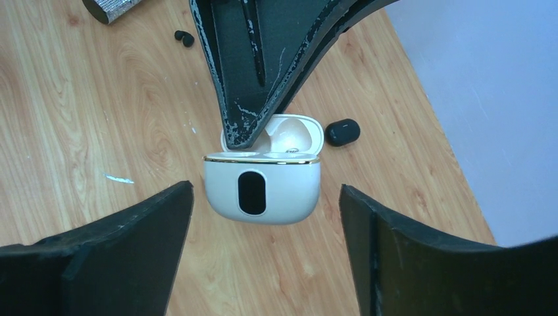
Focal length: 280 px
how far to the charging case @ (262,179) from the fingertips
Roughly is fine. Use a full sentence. The Euclidean distance from the gripper fingertips to the charging case @ (262,179) is 4 cm.
